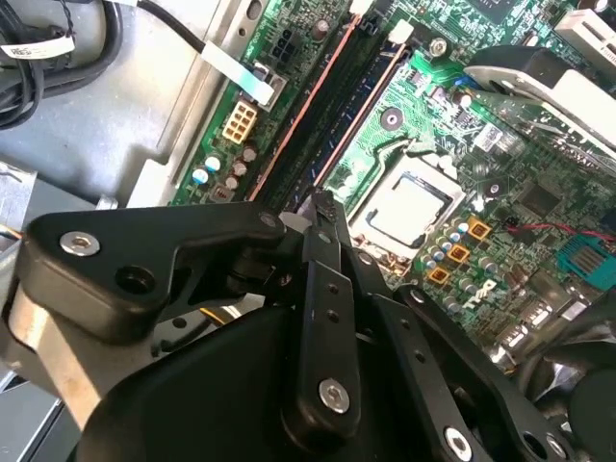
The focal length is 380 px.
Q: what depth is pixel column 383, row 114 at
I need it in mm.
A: 197
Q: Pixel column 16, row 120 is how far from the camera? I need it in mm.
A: 180
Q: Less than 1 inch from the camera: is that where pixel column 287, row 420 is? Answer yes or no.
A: no
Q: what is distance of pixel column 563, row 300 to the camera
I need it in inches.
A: 9
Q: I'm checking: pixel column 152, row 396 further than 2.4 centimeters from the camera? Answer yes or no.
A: yes
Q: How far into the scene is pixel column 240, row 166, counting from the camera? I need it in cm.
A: 19
